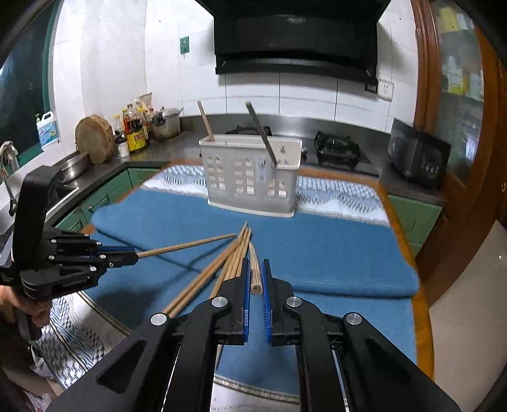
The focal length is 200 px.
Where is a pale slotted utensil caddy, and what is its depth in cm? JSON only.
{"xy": [243, 181], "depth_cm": 36.4}
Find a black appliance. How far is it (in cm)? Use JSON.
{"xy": [411, 151], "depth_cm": 55.0}
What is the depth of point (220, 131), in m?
1.150
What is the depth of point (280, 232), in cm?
35.3
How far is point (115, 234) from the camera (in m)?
0.339
